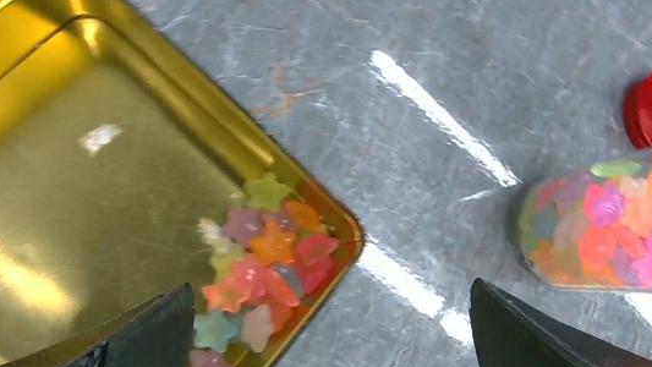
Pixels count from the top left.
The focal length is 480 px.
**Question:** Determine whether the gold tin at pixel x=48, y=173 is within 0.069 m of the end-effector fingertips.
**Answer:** no

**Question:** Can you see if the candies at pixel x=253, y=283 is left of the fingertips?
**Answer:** yes

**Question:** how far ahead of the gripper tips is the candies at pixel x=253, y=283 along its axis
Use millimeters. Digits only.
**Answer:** 49

